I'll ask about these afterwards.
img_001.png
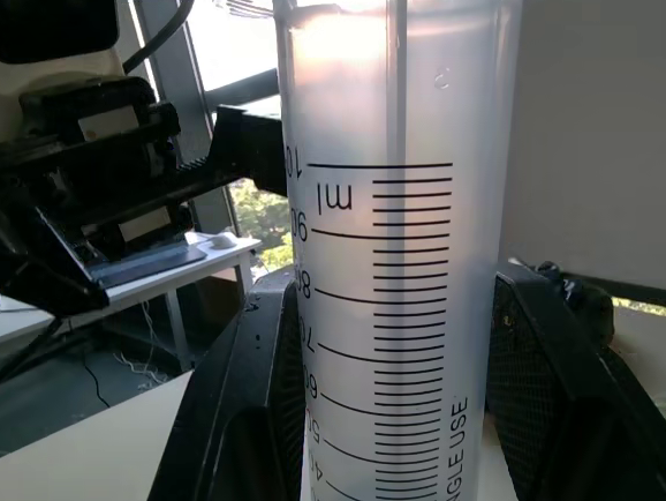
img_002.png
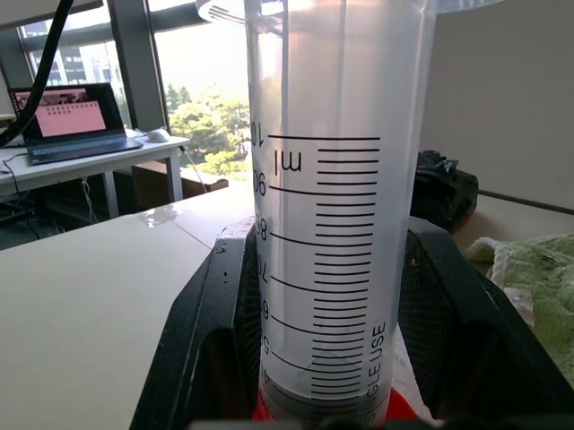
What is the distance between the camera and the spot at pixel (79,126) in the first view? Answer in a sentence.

The spot at pixel (79,126) in the first view appears at a camera distance of 5.5 inches.

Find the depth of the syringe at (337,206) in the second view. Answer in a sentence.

The syringe at (337,206) in the second view appears at a camera distance of 2.5 inches.

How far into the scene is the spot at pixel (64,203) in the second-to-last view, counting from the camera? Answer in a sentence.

The spot at pixel (64,203) in the second-to-last view is at a depth of 5.7 inches.

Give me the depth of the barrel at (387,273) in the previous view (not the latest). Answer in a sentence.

Looking through the camera, the barrel at (387,273) in the previous view (not the latest) is about 2.7 inches away.

